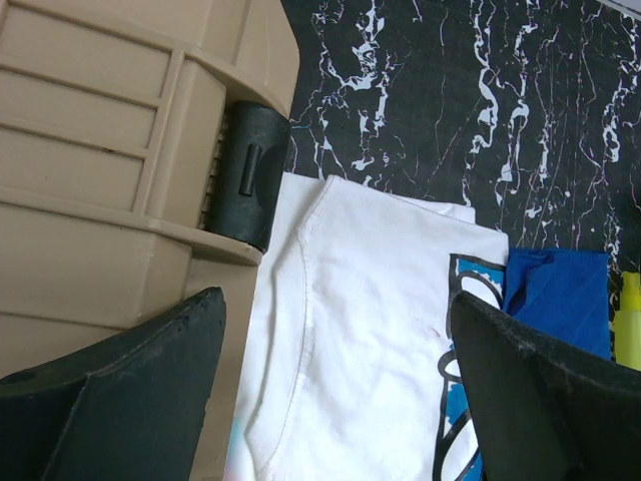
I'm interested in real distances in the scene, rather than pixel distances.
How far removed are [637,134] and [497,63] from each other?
204 millimetres

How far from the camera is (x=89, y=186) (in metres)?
0.120

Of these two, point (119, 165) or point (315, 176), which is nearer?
point (119, 165)

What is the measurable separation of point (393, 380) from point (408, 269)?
91mm

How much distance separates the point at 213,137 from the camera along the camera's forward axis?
5.51 inches

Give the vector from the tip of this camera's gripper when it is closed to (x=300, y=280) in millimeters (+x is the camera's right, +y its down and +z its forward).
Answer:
(-20, 12, 187)

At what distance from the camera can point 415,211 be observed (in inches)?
14.31

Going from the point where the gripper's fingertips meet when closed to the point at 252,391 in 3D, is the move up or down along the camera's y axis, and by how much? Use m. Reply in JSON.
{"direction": "down", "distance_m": 0.089}

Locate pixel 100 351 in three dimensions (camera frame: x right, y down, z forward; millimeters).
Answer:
(-46, 23, 92)

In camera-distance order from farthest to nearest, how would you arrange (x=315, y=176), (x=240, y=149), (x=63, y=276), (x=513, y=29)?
1. (x=513, y=29)
2. (x=315, y=176)
3. (x=240, y=149)
4. (x=63, y=276)

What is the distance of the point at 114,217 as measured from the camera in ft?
0.389

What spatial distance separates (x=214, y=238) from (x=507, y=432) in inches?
3.70

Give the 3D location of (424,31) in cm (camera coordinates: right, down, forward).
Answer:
(10.4, -20.8, 42.6)

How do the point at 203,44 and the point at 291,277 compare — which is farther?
the point at 291,277

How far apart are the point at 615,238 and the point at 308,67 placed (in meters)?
0.375

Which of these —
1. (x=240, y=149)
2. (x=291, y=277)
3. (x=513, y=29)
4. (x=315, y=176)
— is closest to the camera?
(x=240, y=149)

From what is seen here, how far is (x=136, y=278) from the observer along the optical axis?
0.120 m

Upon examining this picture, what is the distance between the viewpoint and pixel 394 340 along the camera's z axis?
34.9 centimetres

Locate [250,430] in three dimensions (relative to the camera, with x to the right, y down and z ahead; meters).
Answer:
(-0.048, 0.133, 0.304)

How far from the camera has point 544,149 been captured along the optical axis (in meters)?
0.447

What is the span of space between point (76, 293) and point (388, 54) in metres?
0.374

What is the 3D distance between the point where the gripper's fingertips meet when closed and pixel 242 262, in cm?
3.4

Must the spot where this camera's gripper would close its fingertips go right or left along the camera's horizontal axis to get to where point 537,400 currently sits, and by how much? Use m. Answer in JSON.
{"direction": "right", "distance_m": 0.036}

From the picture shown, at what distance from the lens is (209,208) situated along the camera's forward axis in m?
0.142

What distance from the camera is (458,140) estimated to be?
419 mm

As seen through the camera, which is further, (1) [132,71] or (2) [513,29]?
(2) [513,29]

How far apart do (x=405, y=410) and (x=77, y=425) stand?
0.312 m
